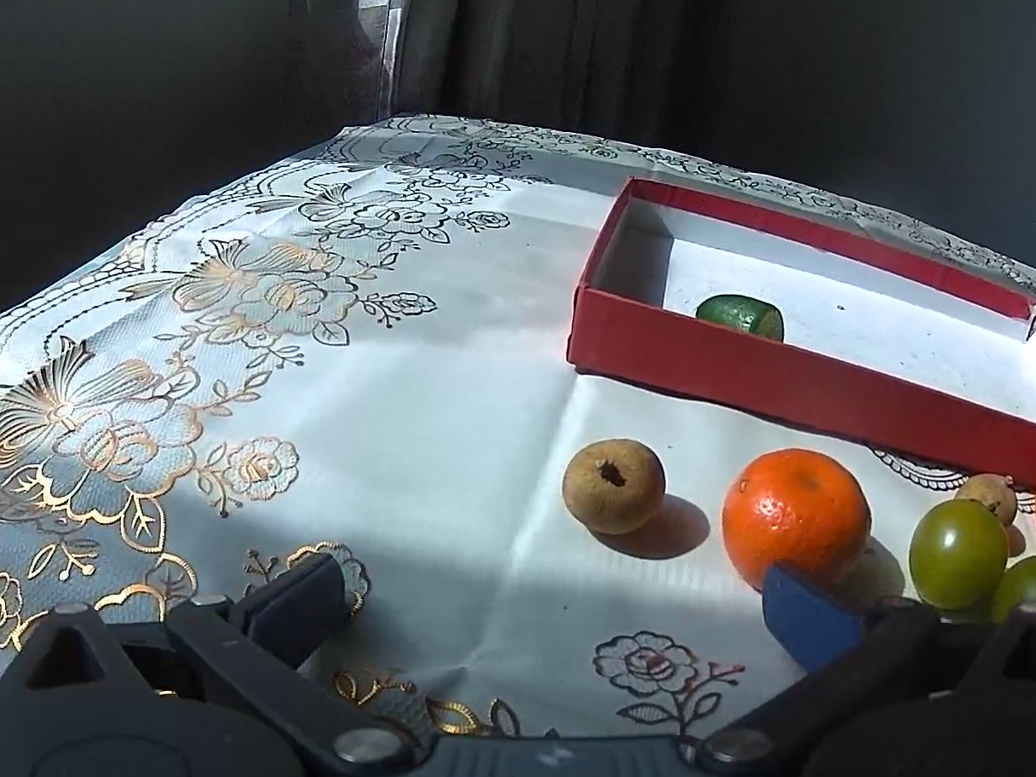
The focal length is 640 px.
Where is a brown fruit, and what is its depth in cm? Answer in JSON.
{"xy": [616, 479], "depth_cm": 17.2}
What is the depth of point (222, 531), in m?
0.158
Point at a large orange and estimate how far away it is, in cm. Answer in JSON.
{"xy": [796, 506], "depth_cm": 16.0}
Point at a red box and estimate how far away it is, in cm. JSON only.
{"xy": [995, 390], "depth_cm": 30.3}
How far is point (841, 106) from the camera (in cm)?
114.0
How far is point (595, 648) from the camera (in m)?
0.148
